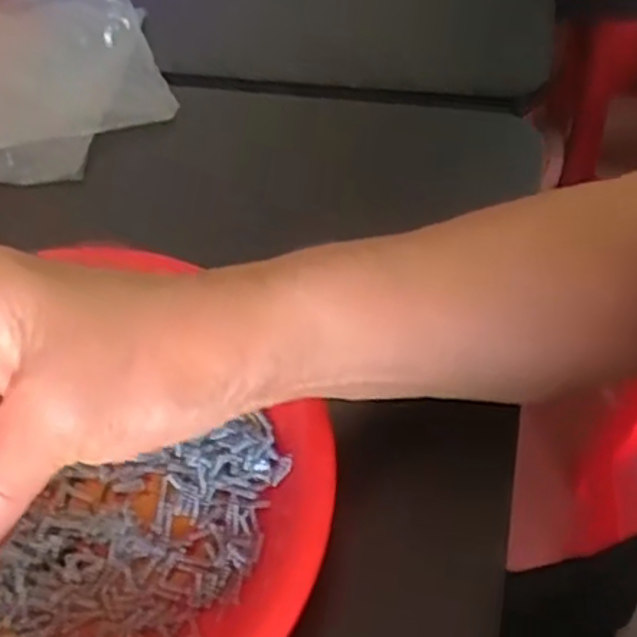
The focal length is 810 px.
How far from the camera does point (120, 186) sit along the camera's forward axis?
0.489m

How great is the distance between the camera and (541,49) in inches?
44.17

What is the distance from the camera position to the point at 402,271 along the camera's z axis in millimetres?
285

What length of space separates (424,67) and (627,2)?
0.939 feet

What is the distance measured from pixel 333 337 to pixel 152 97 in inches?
12.17

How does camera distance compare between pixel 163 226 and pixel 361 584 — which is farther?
pixel 163 226

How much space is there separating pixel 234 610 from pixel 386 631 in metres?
0.098

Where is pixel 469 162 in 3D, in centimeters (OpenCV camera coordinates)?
(10.0, -10.4, 52.9)

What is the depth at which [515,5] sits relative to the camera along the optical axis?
102.0 cm

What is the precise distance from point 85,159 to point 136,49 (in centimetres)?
11.4

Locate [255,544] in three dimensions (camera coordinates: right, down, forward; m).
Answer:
(-0.023, 0.082, 0.305)

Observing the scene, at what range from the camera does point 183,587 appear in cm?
30.3

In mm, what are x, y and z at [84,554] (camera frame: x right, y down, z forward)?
(-87, 87, 311)

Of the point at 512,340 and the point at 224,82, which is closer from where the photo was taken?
the point at 512,340

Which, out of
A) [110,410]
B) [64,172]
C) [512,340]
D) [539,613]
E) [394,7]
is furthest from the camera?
[394,7]

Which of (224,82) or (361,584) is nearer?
(361,584)

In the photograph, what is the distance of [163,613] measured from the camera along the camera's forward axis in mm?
298

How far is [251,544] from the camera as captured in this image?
0.306m

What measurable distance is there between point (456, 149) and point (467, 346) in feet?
0.861

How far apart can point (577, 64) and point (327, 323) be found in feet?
3.548

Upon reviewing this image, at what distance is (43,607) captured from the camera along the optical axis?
0.299 m

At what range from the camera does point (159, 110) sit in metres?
0.510

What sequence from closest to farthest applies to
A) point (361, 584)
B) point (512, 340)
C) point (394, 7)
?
point (512, 340) → point (361, 584) → point (394, 7)
